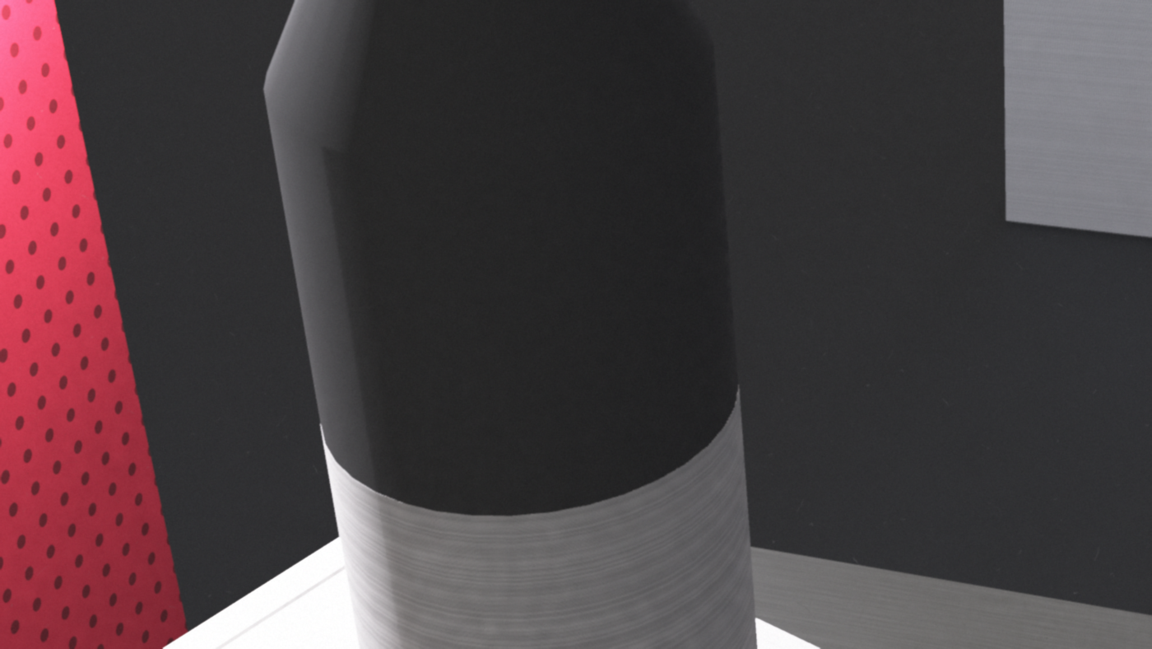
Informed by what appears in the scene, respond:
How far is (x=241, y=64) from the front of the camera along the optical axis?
13.583 ft

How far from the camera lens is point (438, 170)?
460mm

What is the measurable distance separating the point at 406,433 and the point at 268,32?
3814 mm

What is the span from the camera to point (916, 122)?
3.729m

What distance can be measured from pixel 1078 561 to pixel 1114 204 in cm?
74.1

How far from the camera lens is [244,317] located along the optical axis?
3.413 m

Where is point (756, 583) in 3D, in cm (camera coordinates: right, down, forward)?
(10.2, 14.6, 143.3)

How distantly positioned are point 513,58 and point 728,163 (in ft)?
10.587

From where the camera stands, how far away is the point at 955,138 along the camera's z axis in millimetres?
3671

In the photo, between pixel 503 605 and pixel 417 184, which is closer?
pixel 417 184

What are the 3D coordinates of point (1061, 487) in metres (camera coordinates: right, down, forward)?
(0.552, 0.186, 2.893)

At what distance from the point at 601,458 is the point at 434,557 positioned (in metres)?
0.041

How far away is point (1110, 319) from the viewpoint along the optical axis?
10.500 ft

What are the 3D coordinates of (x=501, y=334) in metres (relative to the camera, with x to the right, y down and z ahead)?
(-0.014, 0.002, 0.476)

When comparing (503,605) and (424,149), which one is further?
(503,605)

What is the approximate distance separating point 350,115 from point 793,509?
2470mm

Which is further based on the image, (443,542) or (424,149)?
(443,542)

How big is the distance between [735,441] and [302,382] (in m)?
2.753

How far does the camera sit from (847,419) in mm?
3058

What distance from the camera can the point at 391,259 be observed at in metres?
0.473

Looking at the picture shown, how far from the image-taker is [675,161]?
0.477 meters
